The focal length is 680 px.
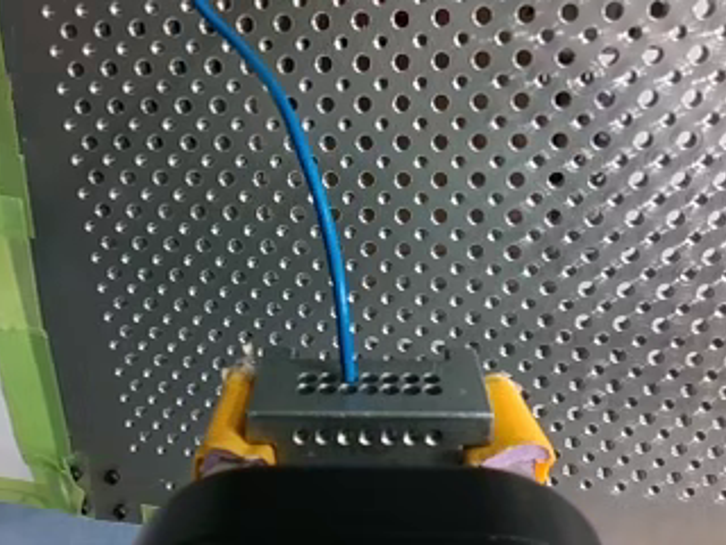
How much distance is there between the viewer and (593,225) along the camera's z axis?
1.186 feet

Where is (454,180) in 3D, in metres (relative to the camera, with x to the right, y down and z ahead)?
(0.049, -0.049, 0.366)

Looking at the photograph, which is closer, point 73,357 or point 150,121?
point 150,121

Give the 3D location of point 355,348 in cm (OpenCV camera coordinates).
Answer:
(-0.5, 4.6, 41.5)

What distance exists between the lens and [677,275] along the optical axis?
36.3 cm

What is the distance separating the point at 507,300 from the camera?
1.264ft

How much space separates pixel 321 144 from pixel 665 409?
247 millimetres

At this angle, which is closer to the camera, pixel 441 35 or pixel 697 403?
pixel 441 35

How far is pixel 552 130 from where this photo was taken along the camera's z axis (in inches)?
13.71

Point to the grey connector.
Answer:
[370,400]

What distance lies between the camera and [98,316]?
438 mm

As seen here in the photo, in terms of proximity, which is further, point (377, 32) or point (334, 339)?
point (334, 339)

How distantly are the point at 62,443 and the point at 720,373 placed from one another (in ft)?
1.409

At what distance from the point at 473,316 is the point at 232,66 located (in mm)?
191

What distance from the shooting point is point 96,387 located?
46.0 cm

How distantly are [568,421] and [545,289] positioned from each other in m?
0.085

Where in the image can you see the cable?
(318, 194)

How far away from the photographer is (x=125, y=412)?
0.463m

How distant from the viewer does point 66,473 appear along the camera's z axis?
19.34 inches
